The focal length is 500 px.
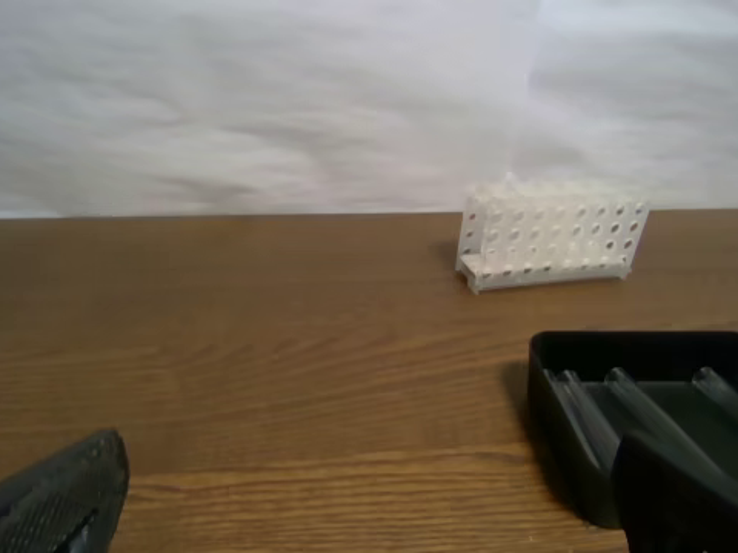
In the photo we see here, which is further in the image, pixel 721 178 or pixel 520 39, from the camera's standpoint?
pixel 721 178

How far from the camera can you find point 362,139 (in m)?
0.595

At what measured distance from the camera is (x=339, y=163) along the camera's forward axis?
60.8 cm

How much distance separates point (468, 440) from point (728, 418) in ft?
0.632

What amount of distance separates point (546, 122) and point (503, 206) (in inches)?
8.91

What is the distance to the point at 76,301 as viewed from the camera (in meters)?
0.441

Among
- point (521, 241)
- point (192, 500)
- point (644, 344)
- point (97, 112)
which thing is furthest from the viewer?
point (97, 112)

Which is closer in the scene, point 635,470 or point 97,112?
point 635,470

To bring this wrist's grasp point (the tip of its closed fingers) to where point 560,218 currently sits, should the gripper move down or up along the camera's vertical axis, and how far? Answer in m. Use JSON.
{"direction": "up", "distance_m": 0.091}

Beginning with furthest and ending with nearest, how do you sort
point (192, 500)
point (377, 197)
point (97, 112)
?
point (377, 197), point (97, 112), point (192, 500)

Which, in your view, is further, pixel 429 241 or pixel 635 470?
pixel 429 241

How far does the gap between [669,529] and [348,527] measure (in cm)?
22.2

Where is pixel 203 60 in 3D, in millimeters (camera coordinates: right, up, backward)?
(-176, 231, -529)

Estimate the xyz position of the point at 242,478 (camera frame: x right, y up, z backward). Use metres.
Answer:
(-0.075, -0.120, -0.292)

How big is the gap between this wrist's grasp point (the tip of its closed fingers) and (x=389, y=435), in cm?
24.0

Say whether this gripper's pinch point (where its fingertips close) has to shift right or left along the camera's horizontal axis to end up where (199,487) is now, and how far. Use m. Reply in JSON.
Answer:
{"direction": "left", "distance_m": 0.098}

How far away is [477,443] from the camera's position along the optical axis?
0.324 m

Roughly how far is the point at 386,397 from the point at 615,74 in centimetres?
49.6

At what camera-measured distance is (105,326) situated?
414 millimetres

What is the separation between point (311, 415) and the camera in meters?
0.338

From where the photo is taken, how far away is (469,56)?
56.2cm

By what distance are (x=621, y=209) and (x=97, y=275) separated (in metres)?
0.511

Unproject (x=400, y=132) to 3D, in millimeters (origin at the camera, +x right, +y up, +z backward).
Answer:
(38, 173, -598)

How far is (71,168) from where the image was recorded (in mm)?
569

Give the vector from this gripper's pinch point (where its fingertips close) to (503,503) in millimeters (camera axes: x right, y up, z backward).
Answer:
(78, -95, -189)

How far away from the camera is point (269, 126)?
1.883 feet

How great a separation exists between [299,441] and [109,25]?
1.507ft
